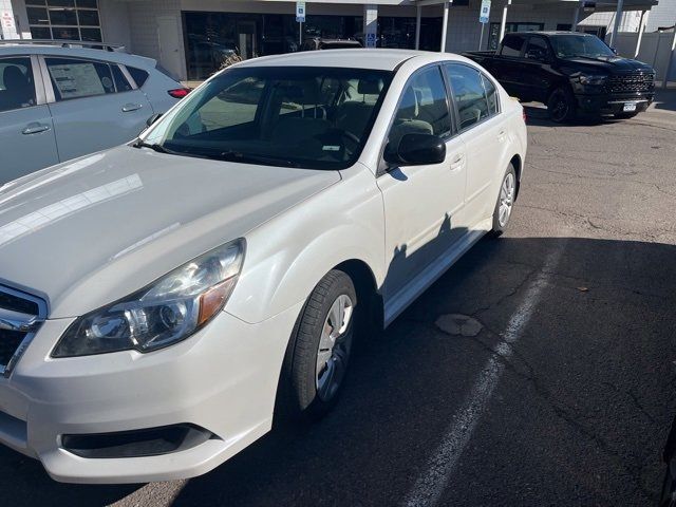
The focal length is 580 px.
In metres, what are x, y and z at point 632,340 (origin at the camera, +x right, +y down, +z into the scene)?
(1.94, 0.57, 3.82)

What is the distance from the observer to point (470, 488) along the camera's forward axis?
2562 millimetres

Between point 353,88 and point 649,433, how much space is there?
2536 mm

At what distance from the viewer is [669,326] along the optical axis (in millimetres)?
4012

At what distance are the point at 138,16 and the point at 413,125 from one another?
24.2m

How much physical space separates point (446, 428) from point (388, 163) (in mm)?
1460

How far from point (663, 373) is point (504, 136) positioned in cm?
242

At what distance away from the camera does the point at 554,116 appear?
13.6m

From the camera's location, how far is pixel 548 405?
3137mm

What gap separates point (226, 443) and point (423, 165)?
190 cm

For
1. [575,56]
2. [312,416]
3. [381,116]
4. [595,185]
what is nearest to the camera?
[312,416]

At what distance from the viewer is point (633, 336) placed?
387cm

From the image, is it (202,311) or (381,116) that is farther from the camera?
(381,116)

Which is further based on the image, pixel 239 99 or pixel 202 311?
pixel 239 99

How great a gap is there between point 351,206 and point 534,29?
98.1 ft

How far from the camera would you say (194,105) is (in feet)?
13.2

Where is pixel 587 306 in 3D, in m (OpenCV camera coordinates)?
(1.85, 0.39, 4.29)

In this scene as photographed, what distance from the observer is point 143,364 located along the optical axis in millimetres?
2084

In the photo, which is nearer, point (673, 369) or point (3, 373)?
point (3, 373)

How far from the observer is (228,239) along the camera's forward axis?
2.39 m

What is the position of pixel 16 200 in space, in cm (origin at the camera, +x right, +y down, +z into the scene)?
(-166, -28, 300)

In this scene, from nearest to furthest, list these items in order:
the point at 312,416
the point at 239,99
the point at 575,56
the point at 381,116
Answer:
the point at 312,416
the point at 381,116
the point at 239,99
the point at 575,56

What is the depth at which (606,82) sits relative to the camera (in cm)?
1238
